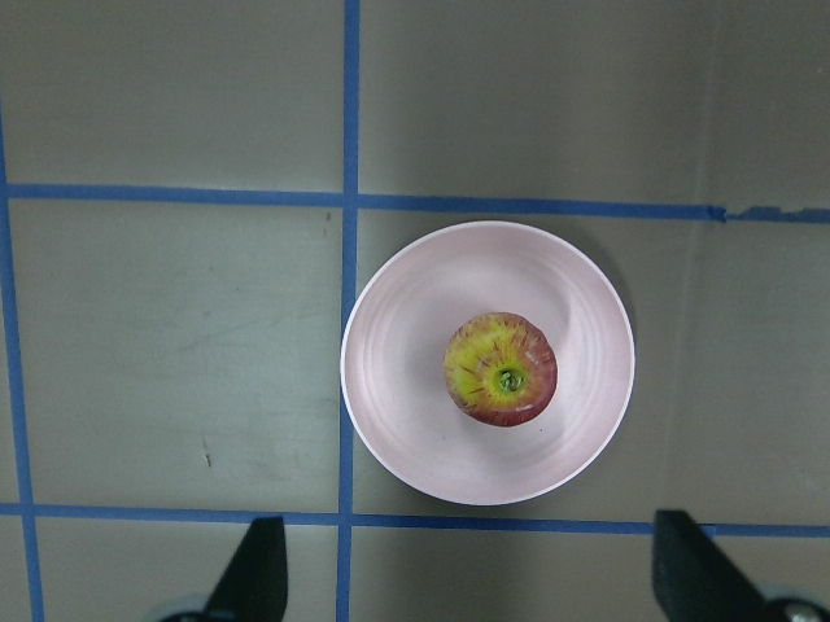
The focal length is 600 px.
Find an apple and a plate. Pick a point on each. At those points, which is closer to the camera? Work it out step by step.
Apple: at (499, 362), depth ≈ 36.1 cm
Plate: at (464, 271), depth ≈ 41.6 cm
Comparison: 36.1 < 41.6
Answer: apple
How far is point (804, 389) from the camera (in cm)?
43.9
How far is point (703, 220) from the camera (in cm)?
41.6
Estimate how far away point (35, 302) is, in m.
0.426
